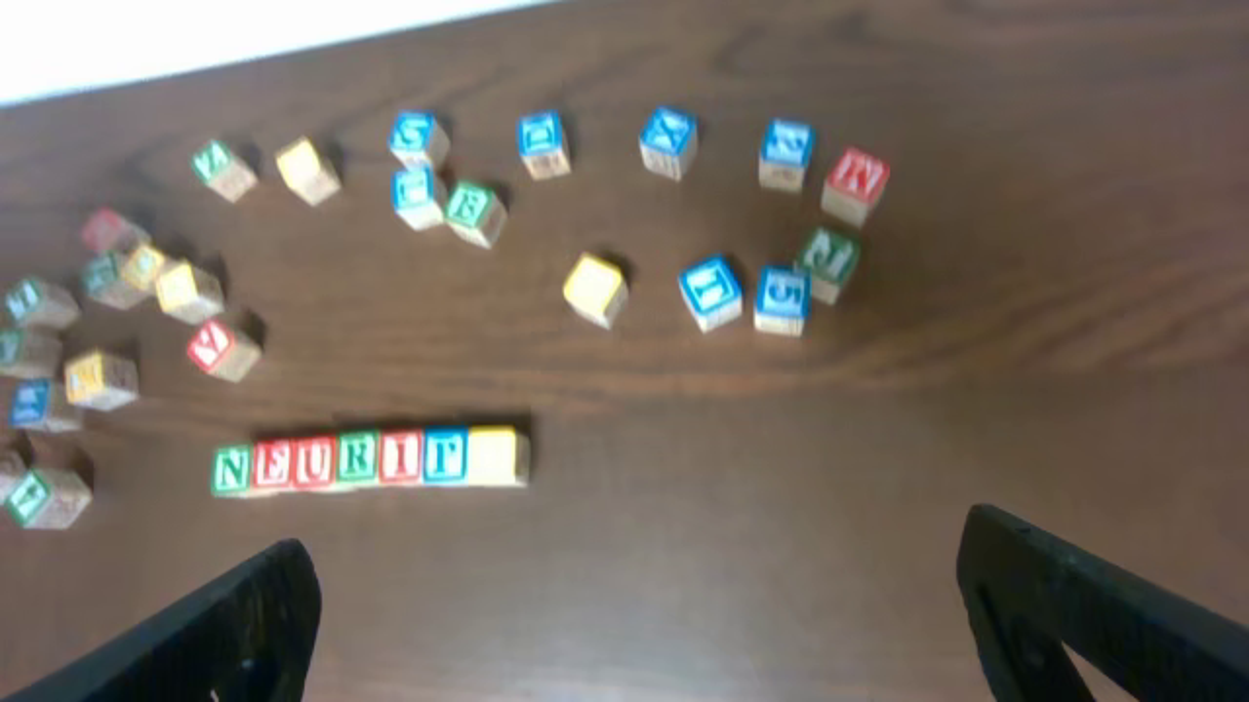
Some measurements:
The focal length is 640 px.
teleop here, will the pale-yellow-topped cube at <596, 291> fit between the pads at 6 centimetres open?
yes

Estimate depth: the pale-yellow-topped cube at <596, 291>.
16.0 inches

